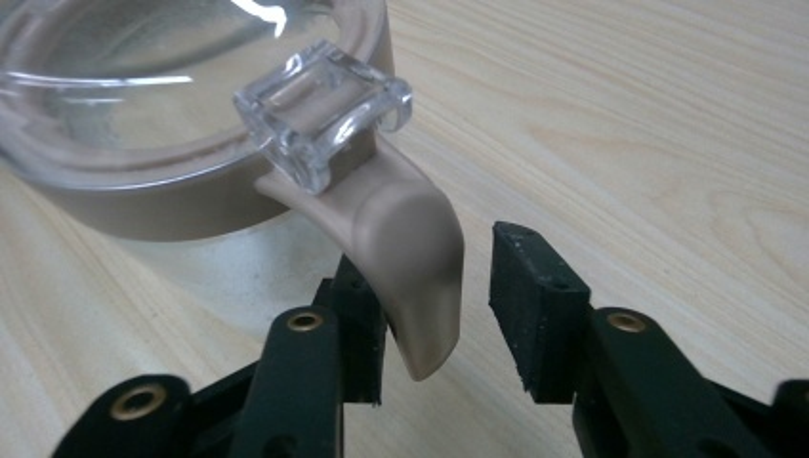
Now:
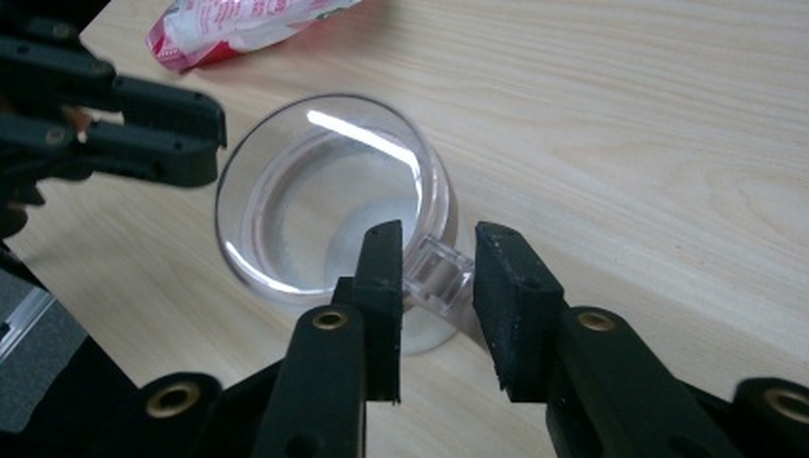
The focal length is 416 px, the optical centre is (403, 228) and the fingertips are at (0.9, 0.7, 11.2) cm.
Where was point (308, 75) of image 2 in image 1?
out of view
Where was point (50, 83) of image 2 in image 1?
out of view
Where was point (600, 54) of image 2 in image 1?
[601, 43]
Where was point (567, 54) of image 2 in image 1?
[565, 35]
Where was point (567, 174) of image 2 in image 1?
[541, 158]
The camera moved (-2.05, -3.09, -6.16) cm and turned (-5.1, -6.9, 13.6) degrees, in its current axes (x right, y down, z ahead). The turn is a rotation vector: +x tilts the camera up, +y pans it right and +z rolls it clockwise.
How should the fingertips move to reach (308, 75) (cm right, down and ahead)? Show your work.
Same point in image 1: out of view, so can't triangulate
Depth by eye ~ 31.4 cm
Right of the camera = (x - centre x) * depth / focal length = (308 - 403) * 31.4 / 416 = -7.2 cm
Down from the camera = (y - centre y) * depth / focal length = (75 - 228) * 31.4 / 416 = -11.5 cm
Offset = (right, down, depth) - fingertips = (-7.2, -11.5, 31.4) - (0.9, 0.7, 11.2) = (-8.1, -12.2, 20.2) cm
Between the fingers? no
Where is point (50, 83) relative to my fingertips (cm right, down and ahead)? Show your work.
Same point in image 1: out of view, so can't triangulate
Depth by eye ~ 15.1 cm
Right of the camera ~ -13.0 cm
Down from the camera ~ -5.3 cm
Offset = (right, down, depth) - fingertips = (-13.0, -5.3, 15.1) - (0.9, 0.7, 11.2) = (-13.9, -6.0, 3.9) cm
Between the fingers? no
